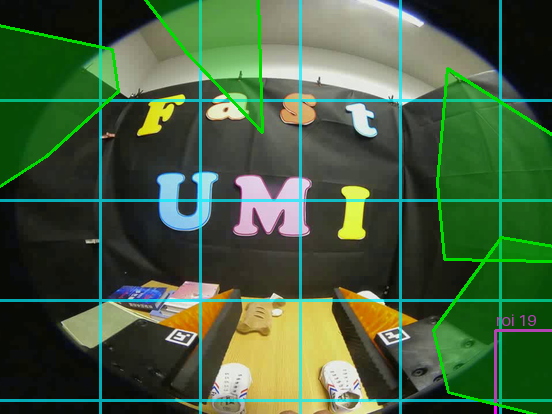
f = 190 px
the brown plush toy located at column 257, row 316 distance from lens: 51.8 cm.
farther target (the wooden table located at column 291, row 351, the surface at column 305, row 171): The surface at column 305, row 171.
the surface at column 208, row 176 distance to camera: 87.8 cm.
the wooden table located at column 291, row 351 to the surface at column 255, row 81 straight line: 149.9 cm.
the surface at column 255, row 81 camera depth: 94.2 cm.
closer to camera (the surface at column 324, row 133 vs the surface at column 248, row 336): The surface at column 248, row 336.
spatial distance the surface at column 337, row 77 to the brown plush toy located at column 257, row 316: 172.7 cm.
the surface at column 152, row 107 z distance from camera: 90.1 cm.
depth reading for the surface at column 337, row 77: 106.2 cm.
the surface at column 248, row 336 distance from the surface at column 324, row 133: 111.6 cm.
